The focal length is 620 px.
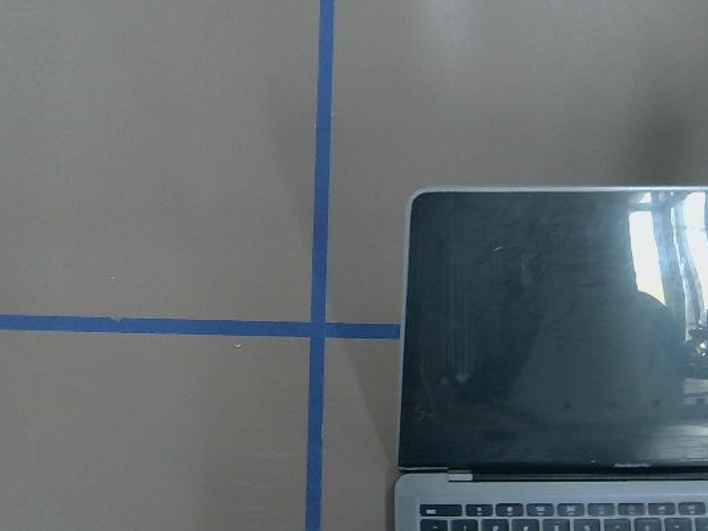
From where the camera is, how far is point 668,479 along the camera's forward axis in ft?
1.298

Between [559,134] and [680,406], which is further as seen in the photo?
[559,134]

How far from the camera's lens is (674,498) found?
39.5cm

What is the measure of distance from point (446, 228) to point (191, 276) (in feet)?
0.662

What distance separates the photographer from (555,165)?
421 millimetres

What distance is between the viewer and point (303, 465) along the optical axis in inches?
15.82

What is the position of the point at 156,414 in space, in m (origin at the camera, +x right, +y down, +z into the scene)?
(-0.130, 0.098, 0.406)

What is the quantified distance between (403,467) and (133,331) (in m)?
0.198

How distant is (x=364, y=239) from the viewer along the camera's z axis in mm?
417

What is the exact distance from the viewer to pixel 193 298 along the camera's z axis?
413 millimetres

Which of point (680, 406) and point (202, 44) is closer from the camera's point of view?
point (680, 406)

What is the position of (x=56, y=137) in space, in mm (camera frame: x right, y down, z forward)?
(-206, -89, 425)

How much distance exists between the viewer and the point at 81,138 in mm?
425

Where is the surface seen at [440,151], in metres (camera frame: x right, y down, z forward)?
(0.059, -0.078, 0.422)

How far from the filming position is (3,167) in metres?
0.423

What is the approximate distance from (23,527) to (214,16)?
36.7cm

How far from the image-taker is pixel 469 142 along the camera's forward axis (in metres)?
0.423

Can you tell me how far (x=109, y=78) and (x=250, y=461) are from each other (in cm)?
28.0

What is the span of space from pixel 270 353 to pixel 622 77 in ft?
1.006

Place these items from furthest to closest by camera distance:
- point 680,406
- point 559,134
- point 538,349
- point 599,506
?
point 559,134 > point 599,506 > point 680,406 > point 538,349

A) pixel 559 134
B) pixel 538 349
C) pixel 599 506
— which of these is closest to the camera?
pixel 538 349

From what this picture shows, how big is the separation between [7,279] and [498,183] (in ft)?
1.114
